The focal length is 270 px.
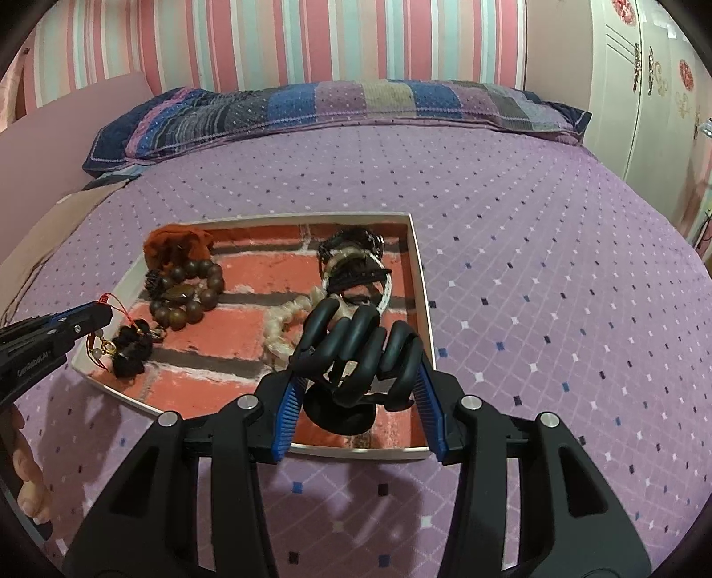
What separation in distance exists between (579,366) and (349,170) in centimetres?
46.7

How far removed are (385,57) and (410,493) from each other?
1.66m

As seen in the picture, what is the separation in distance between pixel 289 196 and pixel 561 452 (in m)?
0.44

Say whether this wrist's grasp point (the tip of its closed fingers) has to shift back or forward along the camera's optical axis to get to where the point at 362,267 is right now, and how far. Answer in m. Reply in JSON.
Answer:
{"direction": "forward", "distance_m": 0.113}

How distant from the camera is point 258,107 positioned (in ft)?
2.54

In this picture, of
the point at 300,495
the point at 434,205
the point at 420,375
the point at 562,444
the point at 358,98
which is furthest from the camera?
the point at 358,98

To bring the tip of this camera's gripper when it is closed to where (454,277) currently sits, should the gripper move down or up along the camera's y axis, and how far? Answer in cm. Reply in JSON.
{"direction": "up", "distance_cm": 4.2}

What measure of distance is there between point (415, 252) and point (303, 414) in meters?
0.17

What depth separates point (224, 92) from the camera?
1.19m

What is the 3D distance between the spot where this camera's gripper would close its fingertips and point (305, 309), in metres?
0.10

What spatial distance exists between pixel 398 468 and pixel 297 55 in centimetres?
167.2

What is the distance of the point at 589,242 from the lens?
31.1 cm

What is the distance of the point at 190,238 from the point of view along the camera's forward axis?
0.28m

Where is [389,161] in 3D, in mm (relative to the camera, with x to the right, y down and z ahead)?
(69, -247, 519)

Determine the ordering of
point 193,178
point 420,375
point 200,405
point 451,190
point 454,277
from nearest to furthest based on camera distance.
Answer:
point 420,375 → point 200,405 → point 454,277 → point 451,190 → point 193,178

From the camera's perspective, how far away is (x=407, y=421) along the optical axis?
0.17m

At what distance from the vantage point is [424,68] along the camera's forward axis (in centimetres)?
112.7

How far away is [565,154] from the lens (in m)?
0.68

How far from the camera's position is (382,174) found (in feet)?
1.53

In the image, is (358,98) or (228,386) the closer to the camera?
(228,386)

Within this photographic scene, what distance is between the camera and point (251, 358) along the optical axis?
0.21 m

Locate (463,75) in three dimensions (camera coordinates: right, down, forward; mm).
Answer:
(612, -1170, 1132)

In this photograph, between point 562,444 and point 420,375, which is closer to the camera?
point 562,444

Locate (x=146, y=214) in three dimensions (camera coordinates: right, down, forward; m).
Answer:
(-0.444, -0.146, 0.447)

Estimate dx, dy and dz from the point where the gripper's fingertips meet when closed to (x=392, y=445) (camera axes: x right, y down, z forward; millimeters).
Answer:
(23, 71, 29)

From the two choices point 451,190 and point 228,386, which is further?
point 451,190

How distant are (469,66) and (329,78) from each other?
31.24 inches
